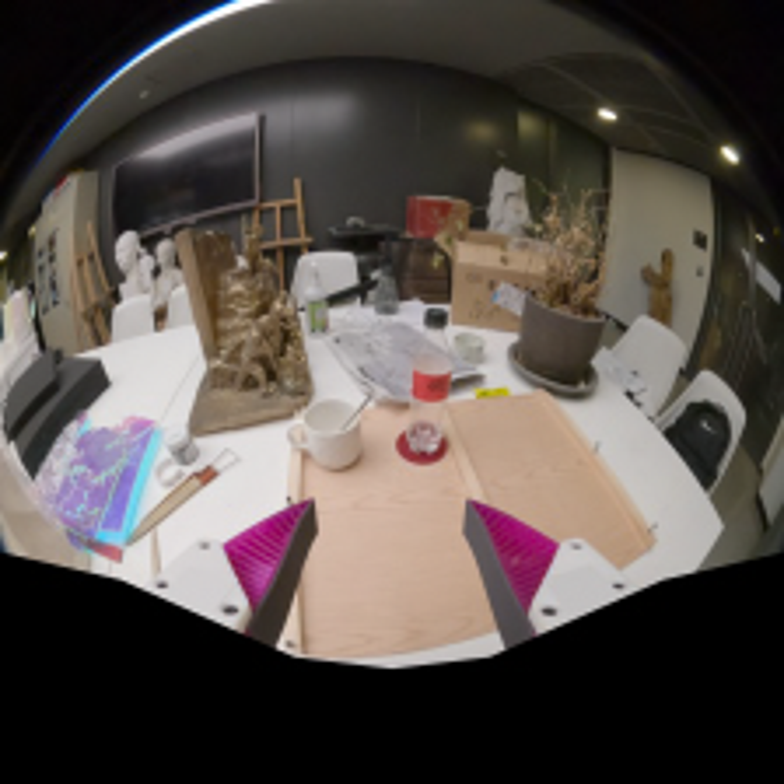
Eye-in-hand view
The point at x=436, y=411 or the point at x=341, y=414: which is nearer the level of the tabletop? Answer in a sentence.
It's the point at x=341, y=414.
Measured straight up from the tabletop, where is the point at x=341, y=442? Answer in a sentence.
It's 73 millimetres up.
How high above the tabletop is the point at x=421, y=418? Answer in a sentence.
Its height is 89 millimetres.
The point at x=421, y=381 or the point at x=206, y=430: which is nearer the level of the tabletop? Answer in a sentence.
The point at x=206, y=430 is lower.
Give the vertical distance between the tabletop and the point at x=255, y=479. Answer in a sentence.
It's 0 millimetres up.
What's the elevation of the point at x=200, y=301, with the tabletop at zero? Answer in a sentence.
It's 229 millimetres up.
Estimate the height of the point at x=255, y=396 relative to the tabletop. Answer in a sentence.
It's 34 millimetres up.
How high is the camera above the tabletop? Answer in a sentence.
It's 392 millimetres up.
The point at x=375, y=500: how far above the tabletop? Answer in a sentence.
It's 0 millimetres up.
